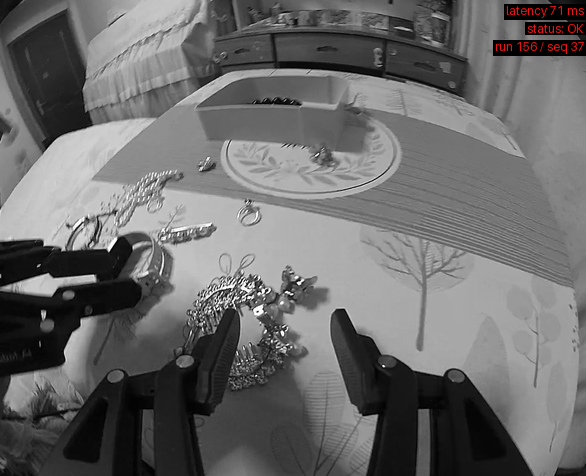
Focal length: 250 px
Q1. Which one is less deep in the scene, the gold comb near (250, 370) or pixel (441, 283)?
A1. The gold comb near (250, 370).

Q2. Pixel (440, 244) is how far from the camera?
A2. 16.6 centimetres.

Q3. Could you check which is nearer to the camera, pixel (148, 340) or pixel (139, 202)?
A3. Pixel (148, 340).

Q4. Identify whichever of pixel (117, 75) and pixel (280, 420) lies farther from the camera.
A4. Pixel (117, 75).

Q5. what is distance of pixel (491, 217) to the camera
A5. 17.9 centimetres.

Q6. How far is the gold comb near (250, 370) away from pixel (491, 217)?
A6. 24.6 centimetres.

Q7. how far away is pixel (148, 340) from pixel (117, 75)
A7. 191.5 centimetres.

